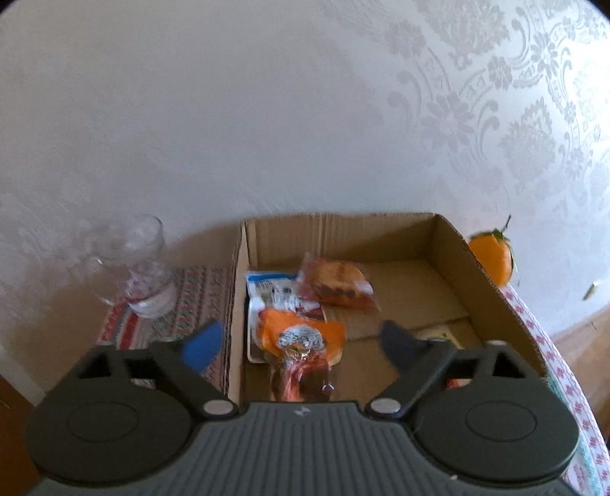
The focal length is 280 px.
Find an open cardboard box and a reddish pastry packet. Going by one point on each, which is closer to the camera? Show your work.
Open cardboard box: at (477, 267), depth ≈ 25.9 cm
Reddish pastry packet: at (336, 284), depth ≈ 28.5 cm
Depths: 25.9 < 28.5
Closer: open cardboard box
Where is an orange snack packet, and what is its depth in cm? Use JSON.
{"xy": [301, 340], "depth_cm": 22.6}
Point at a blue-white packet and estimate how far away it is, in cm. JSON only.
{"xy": [271, 290], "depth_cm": 29.2}
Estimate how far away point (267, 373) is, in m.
0.23
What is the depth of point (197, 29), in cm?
18.9
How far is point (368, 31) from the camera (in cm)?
20.9
